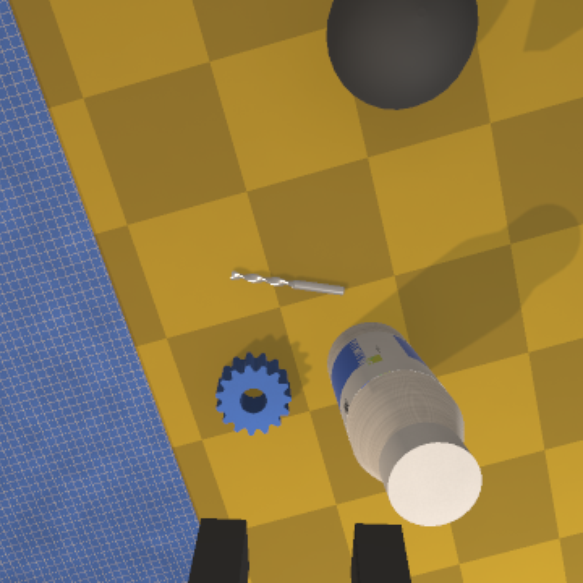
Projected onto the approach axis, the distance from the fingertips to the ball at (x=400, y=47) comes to 14 cm.
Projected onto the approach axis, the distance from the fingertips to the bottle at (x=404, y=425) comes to 7 cm.
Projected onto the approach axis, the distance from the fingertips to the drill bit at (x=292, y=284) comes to 16 cm.
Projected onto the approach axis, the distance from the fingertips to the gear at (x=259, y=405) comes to 14 cm.
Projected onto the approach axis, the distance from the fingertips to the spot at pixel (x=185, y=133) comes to 18 cm.
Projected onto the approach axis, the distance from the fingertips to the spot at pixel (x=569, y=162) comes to 19 cm.
